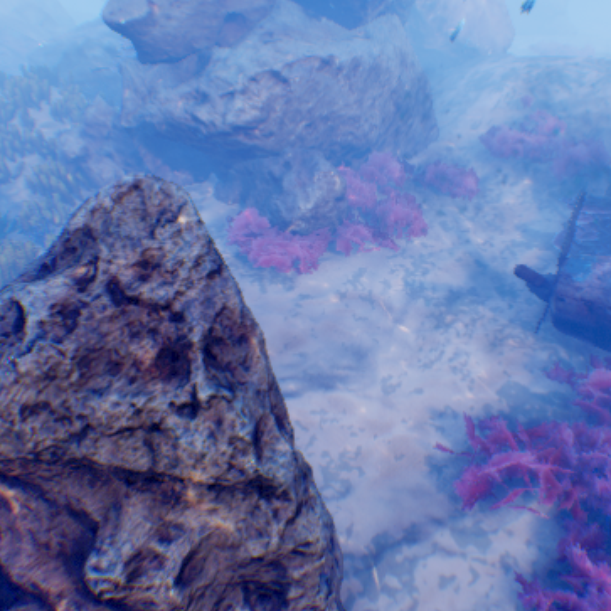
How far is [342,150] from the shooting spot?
41.3 feet

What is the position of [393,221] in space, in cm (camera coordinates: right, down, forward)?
(197, -188, 1163)

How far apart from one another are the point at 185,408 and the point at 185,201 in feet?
4.45

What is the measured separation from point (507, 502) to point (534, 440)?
93 cm

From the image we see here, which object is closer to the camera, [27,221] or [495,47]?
[27,221]

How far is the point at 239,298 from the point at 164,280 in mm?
512

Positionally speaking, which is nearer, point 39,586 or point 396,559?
point 39,586

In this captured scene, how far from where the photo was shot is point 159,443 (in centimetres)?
329

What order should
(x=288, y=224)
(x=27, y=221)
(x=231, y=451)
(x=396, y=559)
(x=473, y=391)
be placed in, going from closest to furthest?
(x=231, y=451)
(x=396, y=559)
(x=473, y=391)
(x=288, y=224)
(x=27, y=221)

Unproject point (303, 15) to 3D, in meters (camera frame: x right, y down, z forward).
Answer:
(0.00, -7.03, 12.66)

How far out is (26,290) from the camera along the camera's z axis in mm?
3313

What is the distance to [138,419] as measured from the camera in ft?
10.6

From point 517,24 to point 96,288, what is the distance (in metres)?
47.4

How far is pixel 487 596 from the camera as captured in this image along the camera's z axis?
5549 millimetres

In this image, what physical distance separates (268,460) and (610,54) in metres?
38.5

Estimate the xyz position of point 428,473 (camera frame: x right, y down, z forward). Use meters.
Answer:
(1.59, 2.10, 6.83)

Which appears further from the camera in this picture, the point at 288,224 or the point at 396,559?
the point at 288,224

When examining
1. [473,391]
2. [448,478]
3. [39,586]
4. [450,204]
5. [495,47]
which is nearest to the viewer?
[39,586]

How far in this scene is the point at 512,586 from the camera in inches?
221

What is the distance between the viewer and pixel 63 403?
3.18 m

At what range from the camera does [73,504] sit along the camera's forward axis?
351cm

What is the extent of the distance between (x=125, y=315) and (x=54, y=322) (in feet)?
1.19

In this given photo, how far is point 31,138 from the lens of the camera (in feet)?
45.8
